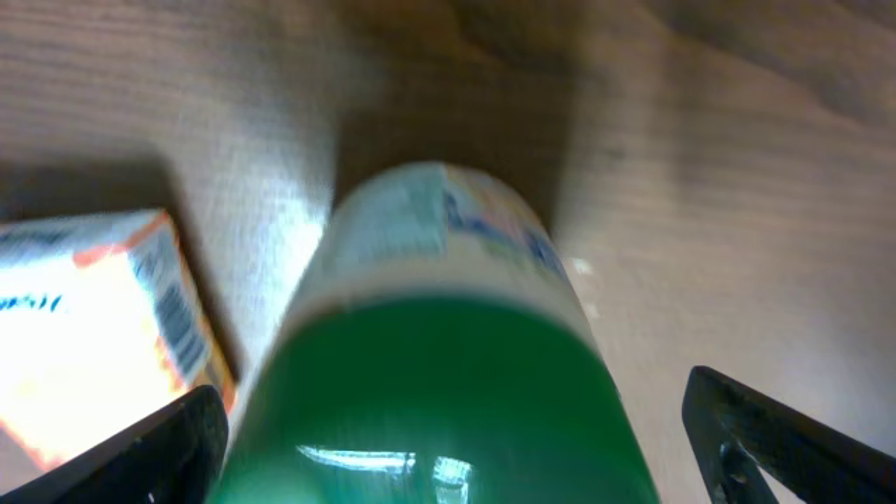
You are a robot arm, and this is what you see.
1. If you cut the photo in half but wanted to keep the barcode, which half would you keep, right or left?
left
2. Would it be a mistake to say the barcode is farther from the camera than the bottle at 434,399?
no
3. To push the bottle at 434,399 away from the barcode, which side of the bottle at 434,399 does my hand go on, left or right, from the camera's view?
left
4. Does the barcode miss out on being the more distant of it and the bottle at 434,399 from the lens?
no
